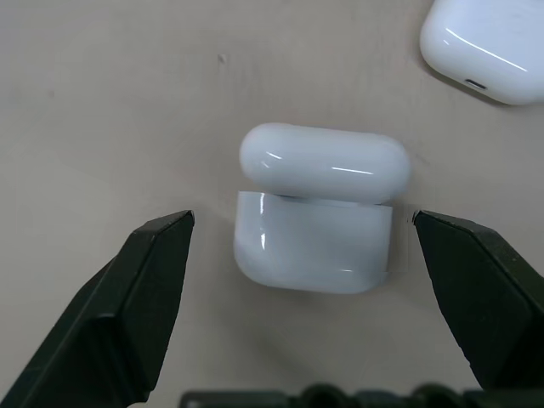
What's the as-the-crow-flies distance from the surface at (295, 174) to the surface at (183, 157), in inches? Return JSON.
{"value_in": 2}
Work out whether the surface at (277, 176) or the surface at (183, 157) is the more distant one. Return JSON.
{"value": "surface at (183, 157)"}
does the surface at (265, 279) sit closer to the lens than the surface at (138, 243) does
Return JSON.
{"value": false}
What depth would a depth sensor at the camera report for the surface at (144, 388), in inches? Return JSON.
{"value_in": 3}
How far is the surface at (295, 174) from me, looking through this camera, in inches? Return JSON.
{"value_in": 4}
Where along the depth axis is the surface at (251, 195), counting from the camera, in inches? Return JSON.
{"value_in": 4}
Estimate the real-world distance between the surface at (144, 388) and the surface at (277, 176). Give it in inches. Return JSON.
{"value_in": 2}
